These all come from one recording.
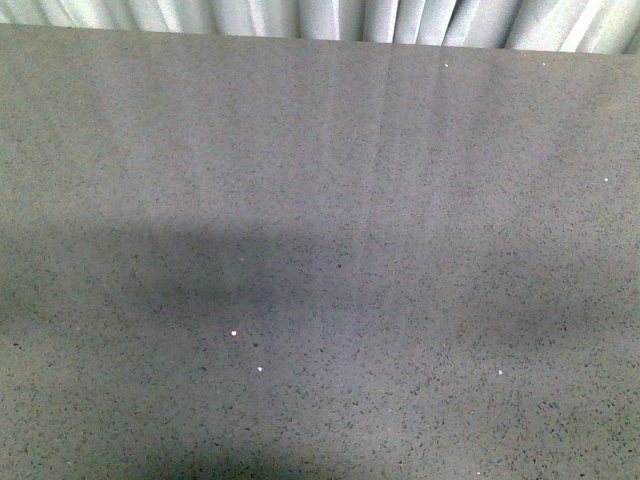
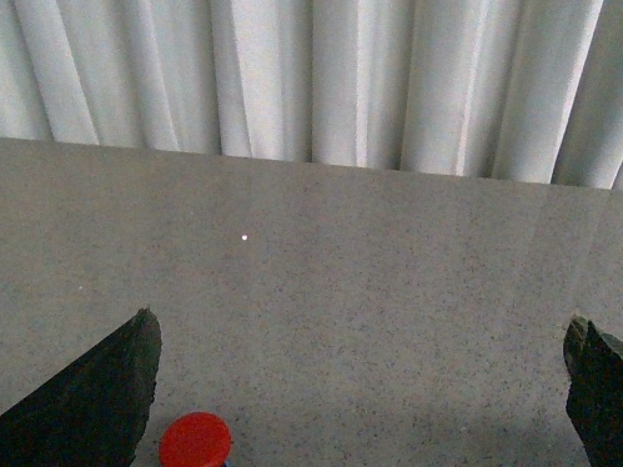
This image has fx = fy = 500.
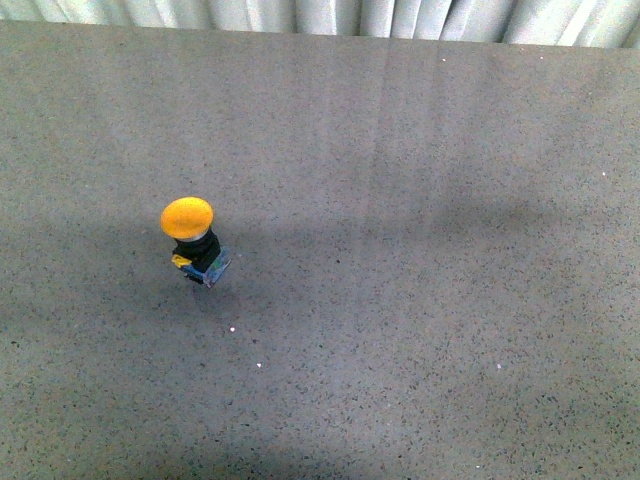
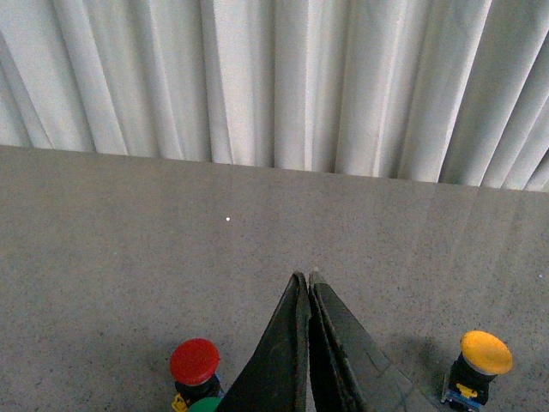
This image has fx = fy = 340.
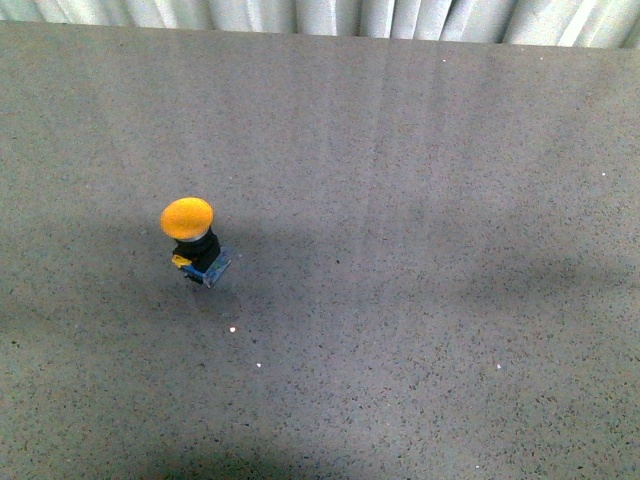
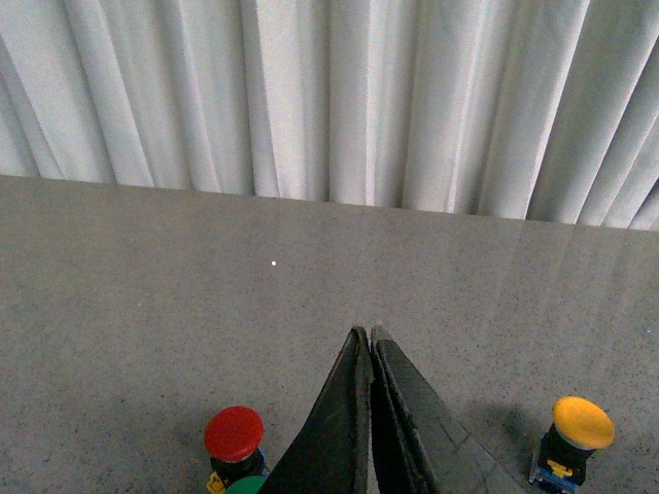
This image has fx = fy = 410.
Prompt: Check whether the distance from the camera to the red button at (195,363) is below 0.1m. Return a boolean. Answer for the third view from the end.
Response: False

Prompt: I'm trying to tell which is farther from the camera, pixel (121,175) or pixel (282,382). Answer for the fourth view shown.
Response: Pixel (121,175) is more distant.

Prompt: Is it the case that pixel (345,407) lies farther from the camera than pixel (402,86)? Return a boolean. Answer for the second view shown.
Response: False

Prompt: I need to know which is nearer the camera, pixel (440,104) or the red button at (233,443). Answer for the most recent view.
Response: It looks like the red button at (233,443) is nearer.

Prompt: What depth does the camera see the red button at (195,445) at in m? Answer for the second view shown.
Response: 0.262m.

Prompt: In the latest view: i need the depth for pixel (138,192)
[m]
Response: I'd say 0.784m.

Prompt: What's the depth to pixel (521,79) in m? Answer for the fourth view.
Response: Maybe 0.545m.

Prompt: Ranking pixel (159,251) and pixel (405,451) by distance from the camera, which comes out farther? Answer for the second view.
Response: I think pixel (159,251).

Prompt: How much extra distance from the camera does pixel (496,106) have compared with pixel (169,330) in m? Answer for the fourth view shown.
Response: It's 0.213m farther away.

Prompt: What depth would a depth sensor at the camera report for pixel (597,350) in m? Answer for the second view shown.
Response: About 0.091m.

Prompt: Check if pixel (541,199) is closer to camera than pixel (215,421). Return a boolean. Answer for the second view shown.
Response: False

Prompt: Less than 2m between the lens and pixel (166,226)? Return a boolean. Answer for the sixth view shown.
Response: True

